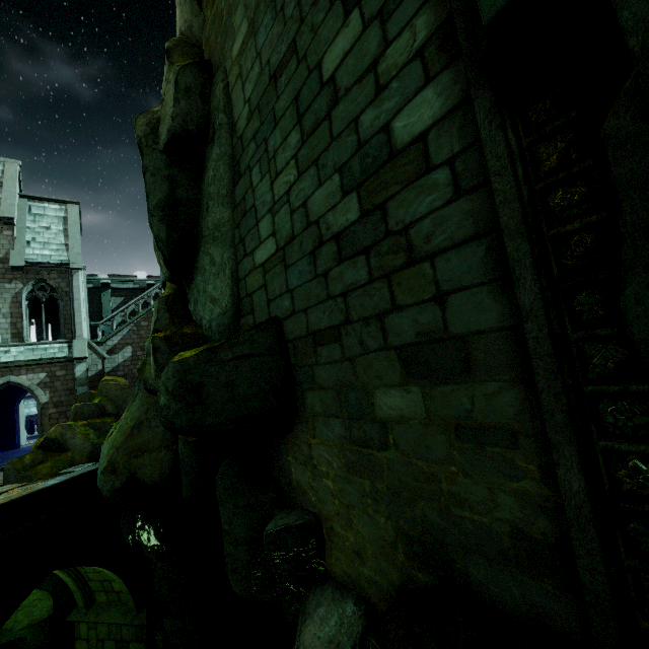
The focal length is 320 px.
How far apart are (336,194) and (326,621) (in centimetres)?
628

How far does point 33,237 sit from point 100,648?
24.4 meters

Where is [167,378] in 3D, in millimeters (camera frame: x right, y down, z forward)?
(-3282, 1136, 6797)

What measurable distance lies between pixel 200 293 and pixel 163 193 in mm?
3015

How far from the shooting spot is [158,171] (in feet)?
30.0

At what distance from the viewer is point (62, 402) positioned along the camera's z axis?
21.0 m

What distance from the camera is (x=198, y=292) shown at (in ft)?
30.1

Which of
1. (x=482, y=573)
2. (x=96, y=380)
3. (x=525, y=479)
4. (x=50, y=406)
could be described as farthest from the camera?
(x=96, y=380)

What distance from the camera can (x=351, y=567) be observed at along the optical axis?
4902mm

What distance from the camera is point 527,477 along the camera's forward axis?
2.81 metres

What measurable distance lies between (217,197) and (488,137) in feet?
22.8

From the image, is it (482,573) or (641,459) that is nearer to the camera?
(641,459)

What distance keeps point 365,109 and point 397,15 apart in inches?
36.5

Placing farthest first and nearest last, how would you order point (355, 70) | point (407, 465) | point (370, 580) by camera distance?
point (370, 580) → point (355, 70) → point (407, 465)

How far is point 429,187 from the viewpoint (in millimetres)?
3449

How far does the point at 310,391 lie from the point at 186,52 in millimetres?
10205

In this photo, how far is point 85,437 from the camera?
16.9 m

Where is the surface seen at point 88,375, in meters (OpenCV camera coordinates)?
(-16.45, 3.57, 22.64)

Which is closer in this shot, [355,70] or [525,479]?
[525,479]

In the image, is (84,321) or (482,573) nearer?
(482,573)

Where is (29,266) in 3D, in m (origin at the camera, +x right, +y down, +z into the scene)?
(-19.76, -3.91, 21.77)

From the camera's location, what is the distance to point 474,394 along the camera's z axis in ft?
10.4

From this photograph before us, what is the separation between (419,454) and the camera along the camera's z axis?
375 cm
